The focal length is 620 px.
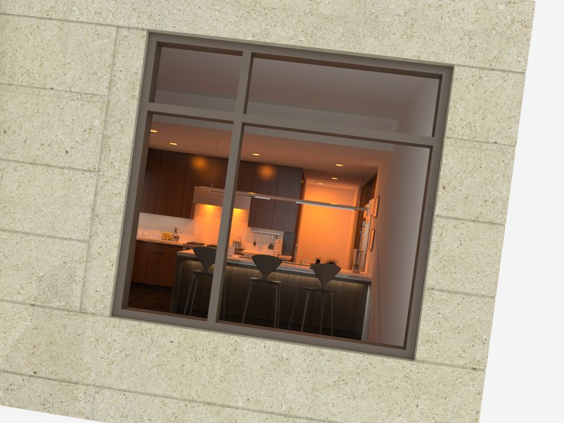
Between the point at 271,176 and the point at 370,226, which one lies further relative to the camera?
the point at 271,176

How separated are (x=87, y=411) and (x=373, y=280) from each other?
4476 millimetres

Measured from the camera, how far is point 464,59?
4580mm

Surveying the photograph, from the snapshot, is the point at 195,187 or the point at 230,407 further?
the point at 195,187

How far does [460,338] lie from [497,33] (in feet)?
7.35

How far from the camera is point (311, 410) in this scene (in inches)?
179

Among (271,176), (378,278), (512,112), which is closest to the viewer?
(512,112)

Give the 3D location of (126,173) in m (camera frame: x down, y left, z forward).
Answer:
(-0.29, 1.18, 4.76)

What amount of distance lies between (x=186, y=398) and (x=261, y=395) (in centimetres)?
57

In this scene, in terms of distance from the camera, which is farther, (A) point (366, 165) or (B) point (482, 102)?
(A) point (366, 165)

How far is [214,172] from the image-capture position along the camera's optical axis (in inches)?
460

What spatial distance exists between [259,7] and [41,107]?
1.83 metres

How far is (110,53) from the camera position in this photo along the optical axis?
4784mm

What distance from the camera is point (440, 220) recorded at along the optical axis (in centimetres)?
455

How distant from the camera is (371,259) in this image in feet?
29.2

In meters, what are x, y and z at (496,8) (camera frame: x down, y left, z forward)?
(-1.48, -1.56, 4.58)

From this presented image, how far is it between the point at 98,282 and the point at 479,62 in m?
3.28

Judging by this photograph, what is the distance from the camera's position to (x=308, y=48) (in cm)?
469

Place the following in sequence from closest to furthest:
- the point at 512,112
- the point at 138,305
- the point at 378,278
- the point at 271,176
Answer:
the point at 512,112
the point at 378,278
the point at 138,305
the point at 271,176

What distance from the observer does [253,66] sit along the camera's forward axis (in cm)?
630

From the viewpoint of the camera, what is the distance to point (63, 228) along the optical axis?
188 inches

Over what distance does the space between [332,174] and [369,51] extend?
7.52 metres

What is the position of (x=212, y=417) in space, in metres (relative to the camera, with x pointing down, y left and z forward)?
(1.54, 0.52, 4.61)
